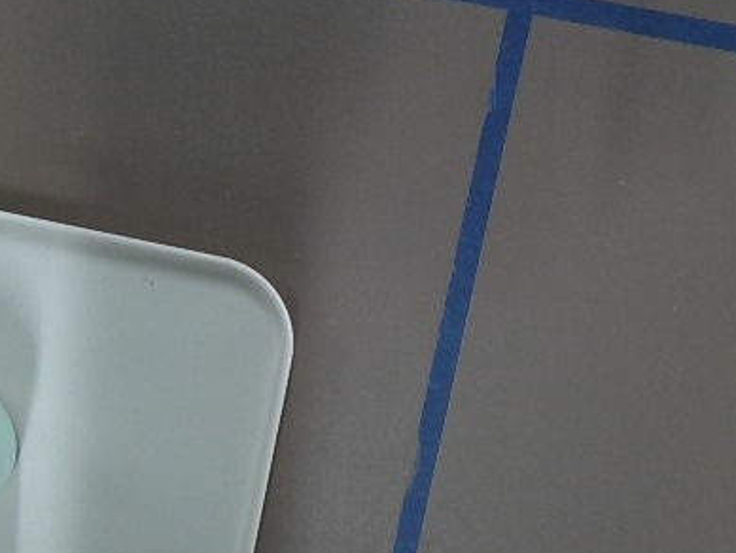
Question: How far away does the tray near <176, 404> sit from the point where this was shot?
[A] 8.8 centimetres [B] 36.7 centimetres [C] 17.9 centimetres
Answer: [B] 36.7 centimetres

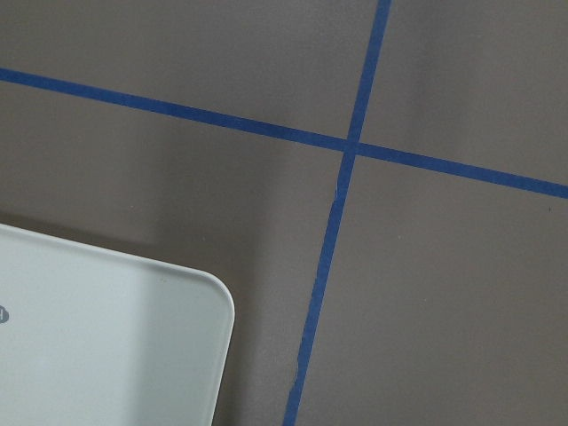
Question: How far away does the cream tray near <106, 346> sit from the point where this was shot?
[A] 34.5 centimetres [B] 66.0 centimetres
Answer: [A] 34.5 centimetres

